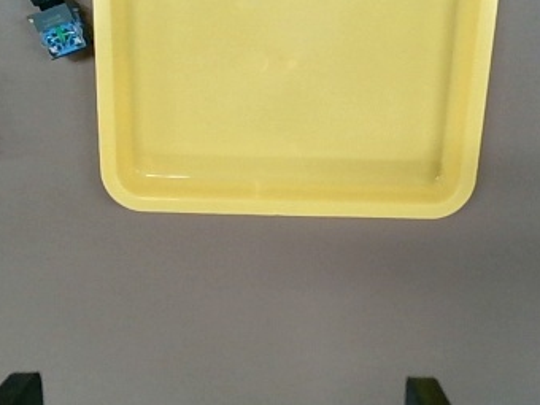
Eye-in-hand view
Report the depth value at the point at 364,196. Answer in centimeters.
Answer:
56.7 centimeters
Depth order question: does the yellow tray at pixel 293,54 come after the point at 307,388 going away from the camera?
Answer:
No
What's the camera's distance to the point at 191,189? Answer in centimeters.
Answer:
56.8 centimeters
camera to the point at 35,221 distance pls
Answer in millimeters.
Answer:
589 millimeters
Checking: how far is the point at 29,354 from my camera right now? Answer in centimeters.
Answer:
63.5 centimeters
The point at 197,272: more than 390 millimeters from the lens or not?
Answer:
Yes
